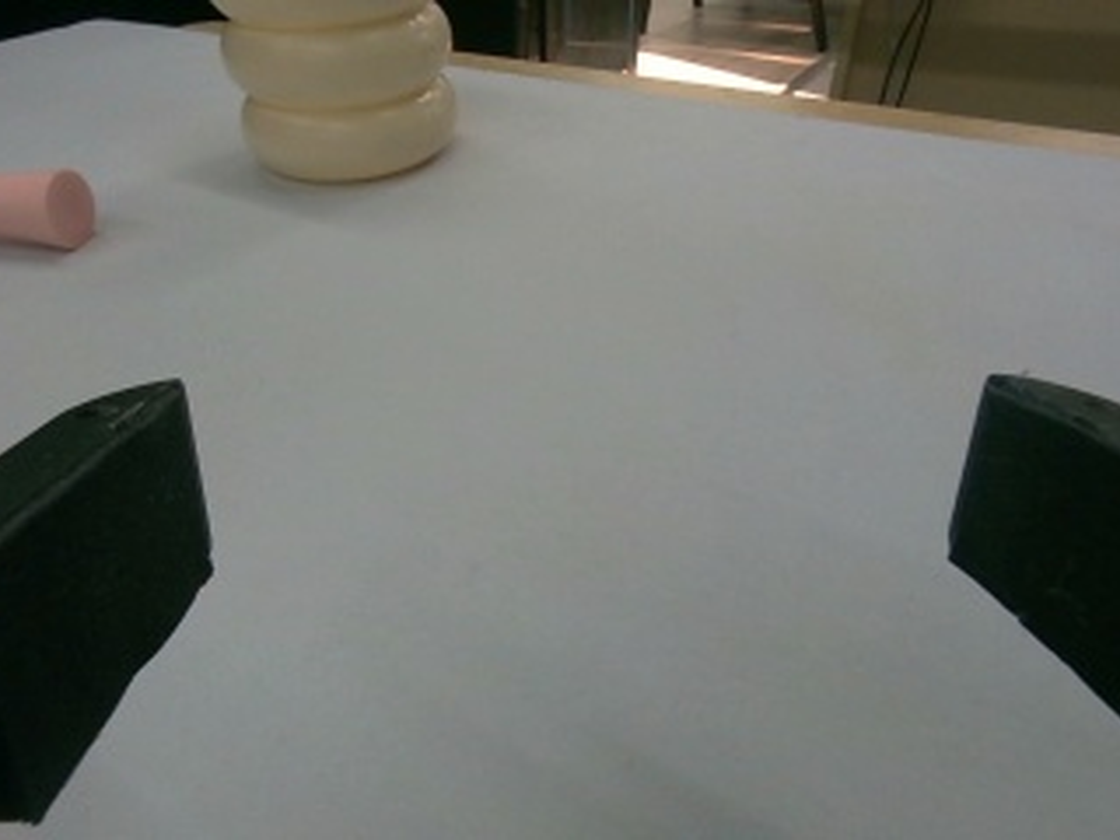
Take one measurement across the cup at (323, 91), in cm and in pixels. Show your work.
True size ≈ 9.3 cm
Opposite edges: (243, 91), (453, 91)
Size in pixels = 453 - 243 = 210 px
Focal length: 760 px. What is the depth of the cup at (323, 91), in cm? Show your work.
Depth = focal length × true size / size in pixels = 760 × 9.3 / 210 = 33.7 cm
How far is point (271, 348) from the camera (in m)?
0.246
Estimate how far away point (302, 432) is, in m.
0.213
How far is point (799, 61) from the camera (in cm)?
300.5
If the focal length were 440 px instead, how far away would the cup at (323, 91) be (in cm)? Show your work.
Depth = focal length × true size / size in pixels = 440 × 9.3 / 210 = 19.5 cm
